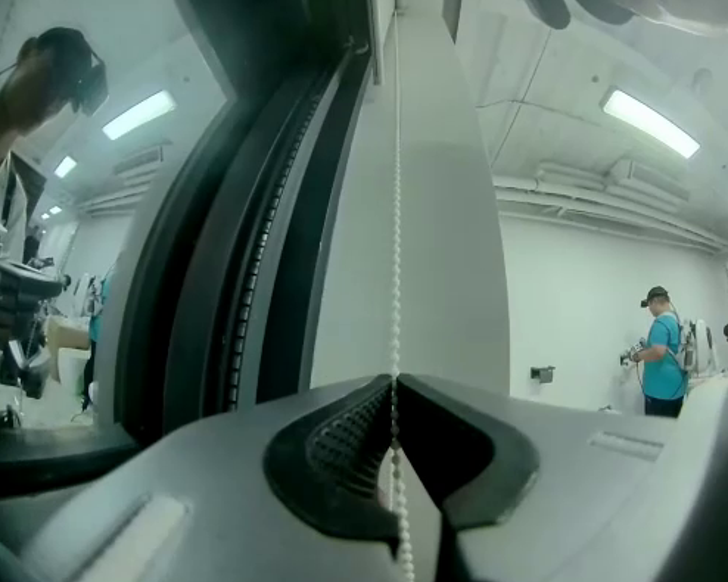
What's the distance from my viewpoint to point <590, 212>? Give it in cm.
151.4cm.

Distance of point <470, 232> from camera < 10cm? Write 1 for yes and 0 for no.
0

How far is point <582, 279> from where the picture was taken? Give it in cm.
164.7cm.

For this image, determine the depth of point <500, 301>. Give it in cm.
23.8cm.

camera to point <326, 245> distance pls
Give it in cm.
27.0cm.

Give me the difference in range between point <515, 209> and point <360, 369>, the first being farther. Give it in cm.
154.3cm.

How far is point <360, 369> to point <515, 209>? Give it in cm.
231.6cm.

